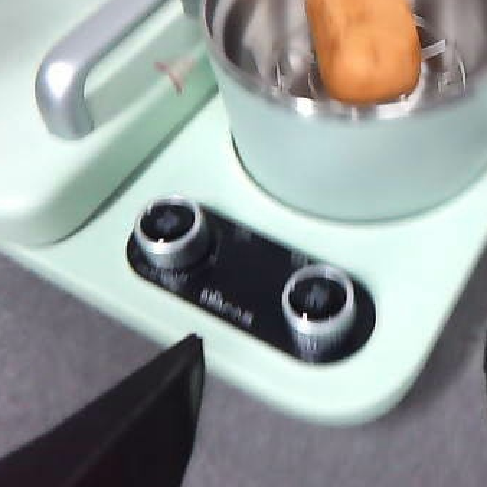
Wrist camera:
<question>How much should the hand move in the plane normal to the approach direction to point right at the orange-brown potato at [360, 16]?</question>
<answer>0.9cm to the right; 4.1cm up.</answer>
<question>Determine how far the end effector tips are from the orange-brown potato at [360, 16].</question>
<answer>21.6cm.</answer>
